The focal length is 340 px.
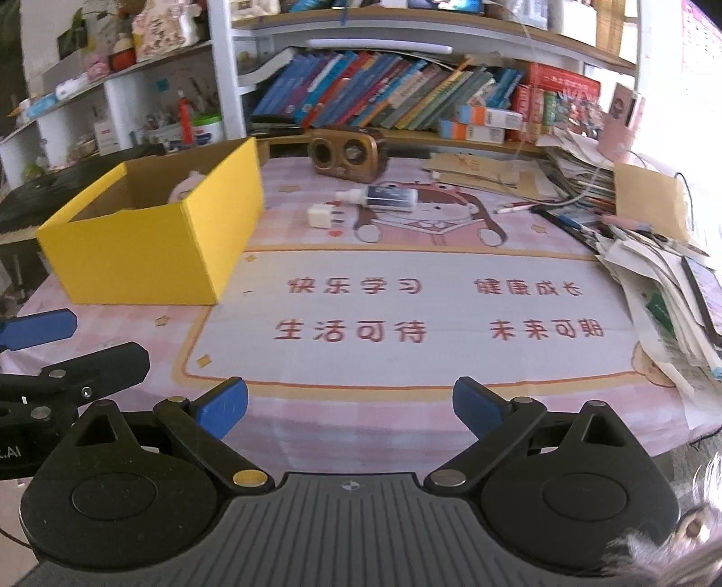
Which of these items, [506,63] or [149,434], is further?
[506,63]

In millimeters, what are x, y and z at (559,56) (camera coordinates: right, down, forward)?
(604, -700, 630)

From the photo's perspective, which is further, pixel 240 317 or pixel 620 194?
pixel 620 194

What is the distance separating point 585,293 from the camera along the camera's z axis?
0.324 meters

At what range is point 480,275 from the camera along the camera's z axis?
0.355 m

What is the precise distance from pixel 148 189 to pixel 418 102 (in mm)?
586

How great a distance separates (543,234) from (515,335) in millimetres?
223

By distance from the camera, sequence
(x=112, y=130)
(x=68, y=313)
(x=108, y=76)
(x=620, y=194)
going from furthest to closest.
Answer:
1. (x=112, y=130)
2. (x=108, y=76)
3. (x=620, y=194)
4. (x=68, y=313)

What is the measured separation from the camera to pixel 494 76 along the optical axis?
59.6cm

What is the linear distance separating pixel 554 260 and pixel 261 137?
0.649 meters

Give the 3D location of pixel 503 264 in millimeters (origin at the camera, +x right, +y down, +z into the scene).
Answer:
(183, -42, 368)

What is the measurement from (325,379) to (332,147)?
1.377ft

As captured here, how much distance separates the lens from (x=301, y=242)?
0.413 metres

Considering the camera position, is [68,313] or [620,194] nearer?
[68,313]

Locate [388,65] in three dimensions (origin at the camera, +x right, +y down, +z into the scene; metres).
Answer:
(0.088, -0.516, 0.607)

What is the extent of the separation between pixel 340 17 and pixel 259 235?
484 millimetres

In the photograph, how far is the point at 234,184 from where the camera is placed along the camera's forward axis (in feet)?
1.187

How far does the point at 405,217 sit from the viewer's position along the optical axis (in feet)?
1.496

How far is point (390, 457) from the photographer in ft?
0.696

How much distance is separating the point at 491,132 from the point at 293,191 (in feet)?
1.491

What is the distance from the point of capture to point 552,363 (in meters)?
0.259

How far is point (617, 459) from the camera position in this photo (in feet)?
0.159

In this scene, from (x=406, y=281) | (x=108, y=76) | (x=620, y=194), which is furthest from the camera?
(x=108, y=76)
